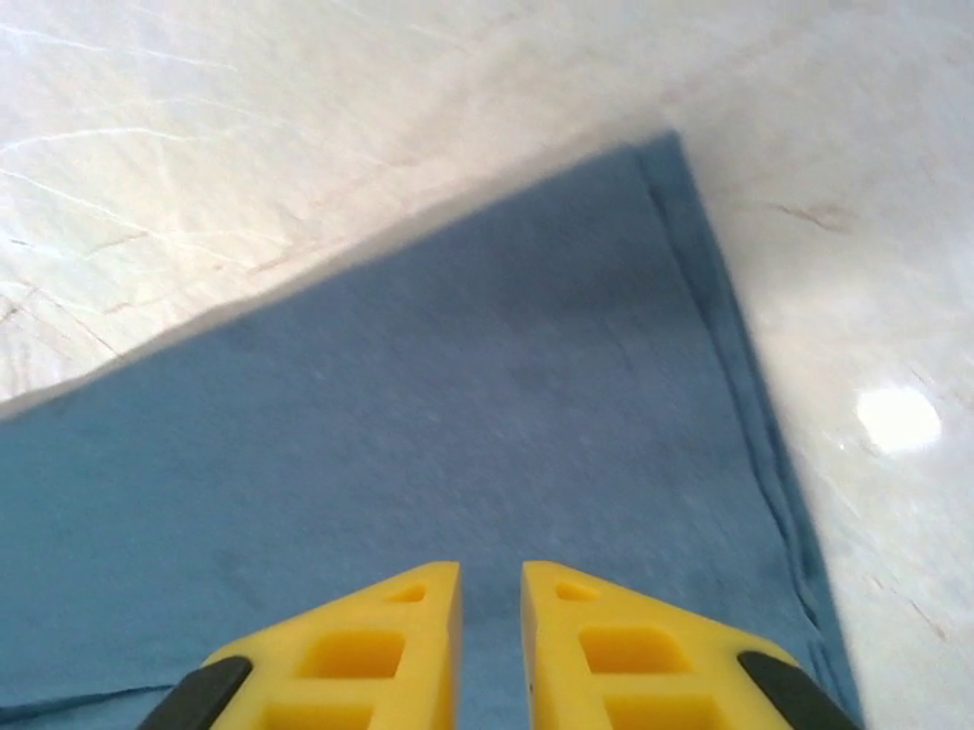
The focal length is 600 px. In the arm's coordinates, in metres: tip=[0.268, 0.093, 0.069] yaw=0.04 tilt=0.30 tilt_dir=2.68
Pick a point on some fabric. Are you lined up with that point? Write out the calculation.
Fabric: at (528, 387)
Spot straight below the gripper: (551, 435)
Gap right in the image ≈ -0.006 m
Gap up in the image ≈ 0.012 m
Image right, in the arm's axes = (cos(yaw), sin(yaw)) = (cos(0.04), sin(0.04)) = (0.999, 0.040)
Image up, in the arm's axes = (-sin(yaw), cos(yaw)) = (-0.040, 0.999)
Move = gap right × image right + gap up × image up = -0.006 × (0.999, 0.040) + 0.012 × (-0.040, 0.999) = (-0.006, 0.012) m
Goal = tip + move = (0.268, 0.093) + (-0.006, 0.012) = (0.262, 0.105) m
Length of the move = √((-0.006)² + 0.012²) = 0.013 m
Lined up (within 0.02 m)? 0.013 < 0.02, so yes
